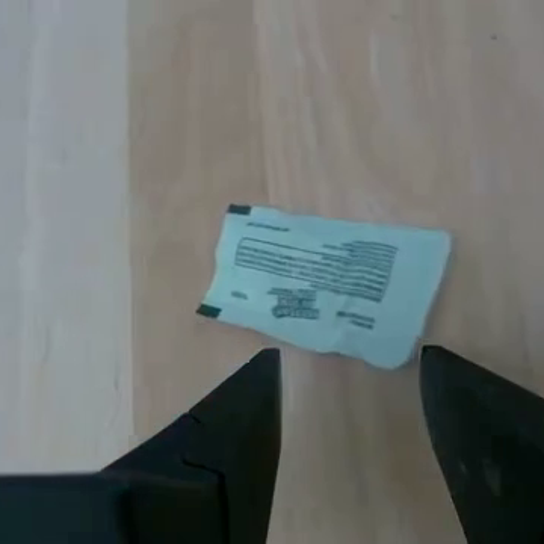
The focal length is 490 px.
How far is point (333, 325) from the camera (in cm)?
12.3
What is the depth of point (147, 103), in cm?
16.1
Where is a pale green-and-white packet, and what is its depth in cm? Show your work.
Position in the image: (325, 281)
Edges: (306, 348), (338, 221)
Apparent size = √((338 - 306)² + (348 - 221)²) = 131 px
True size ≈ 3.4 cm
Distance = focal length × true size / apparent size = 490 × 3.4 / 131 = 12.7 cm
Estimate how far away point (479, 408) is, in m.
0.077
